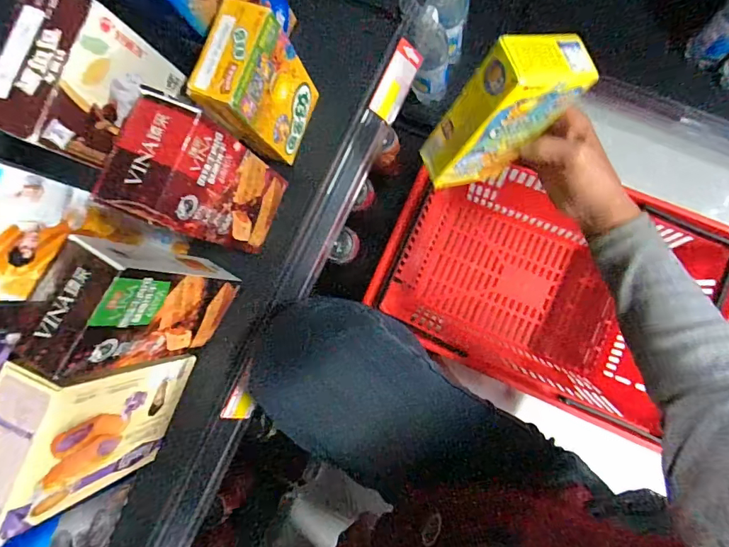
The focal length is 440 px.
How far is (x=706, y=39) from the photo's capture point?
2.215 feet

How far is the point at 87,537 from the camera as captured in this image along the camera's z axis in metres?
0.476

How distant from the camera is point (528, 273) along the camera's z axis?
0.849 m

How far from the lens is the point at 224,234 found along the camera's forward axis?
1.382ft

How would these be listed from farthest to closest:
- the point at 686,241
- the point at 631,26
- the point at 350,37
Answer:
1. the point at 631,26
2. the point at 686,241
3. the point at 350,37

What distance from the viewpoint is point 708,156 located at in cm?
104.4

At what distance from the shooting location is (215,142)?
1.164ft

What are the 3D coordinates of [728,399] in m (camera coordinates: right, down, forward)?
(0.303, 0.104, 0.347)

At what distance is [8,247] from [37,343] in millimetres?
69

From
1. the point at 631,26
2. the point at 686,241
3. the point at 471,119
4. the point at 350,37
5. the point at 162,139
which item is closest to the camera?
the point at 162,139

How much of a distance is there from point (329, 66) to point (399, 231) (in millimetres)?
251

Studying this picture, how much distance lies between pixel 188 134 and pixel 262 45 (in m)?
0.110

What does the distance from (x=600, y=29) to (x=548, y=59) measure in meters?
0.753

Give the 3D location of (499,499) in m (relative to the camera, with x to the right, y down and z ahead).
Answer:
(0.141, 0.231, 0.455)

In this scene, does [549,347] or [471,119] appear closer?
[471,119]

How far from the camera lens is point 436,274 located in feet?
2.890

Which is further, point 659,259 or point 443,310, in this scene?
point 443,310

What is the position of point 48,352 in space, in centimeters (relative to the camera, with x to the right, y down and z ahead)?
(-21.7, 5.3, 33.0)

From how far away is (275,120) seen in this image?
0.442m

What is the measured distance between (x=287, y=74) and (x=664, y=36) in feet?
2.481

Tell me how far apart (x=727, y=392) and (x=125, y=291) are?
0.485 metres

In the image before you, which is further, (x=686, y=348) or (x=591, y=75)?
(x=686, y=348)

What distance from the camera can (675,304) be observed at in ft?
1.230
